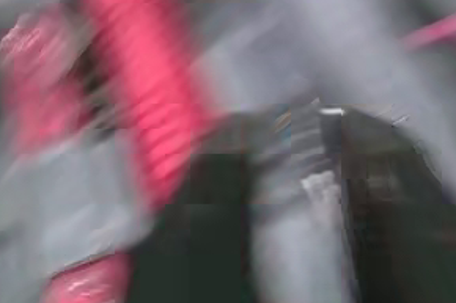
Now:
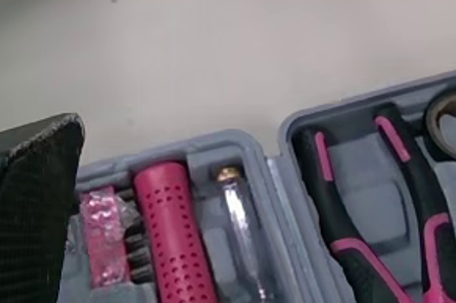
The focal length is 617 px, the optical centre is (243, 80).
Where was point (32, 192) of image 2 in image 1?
on the gripper
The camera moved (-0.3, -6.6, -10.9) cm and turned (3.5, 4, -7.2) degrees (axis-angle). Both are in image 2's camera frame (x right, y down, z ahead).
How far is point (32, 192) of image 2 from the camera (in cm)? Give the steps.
Match in image 1: it moves with the camera, so can't triangulate
Depth ≈ 7.8 cm
